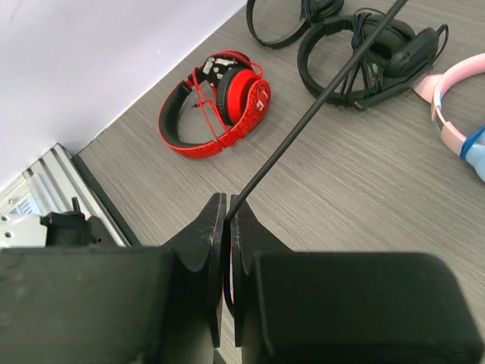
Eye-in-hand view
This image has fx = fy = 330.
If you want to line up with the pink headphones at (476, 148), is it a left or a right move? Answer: Right
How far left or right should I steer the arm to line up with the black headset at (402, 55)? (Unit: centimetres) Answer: 22.2 cm to the right
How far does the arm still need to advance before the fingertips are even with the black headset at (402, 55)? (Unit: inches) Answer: 11.7 in
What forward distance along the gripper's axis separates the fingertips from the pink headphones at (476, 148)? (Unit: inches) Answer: 6.3 in
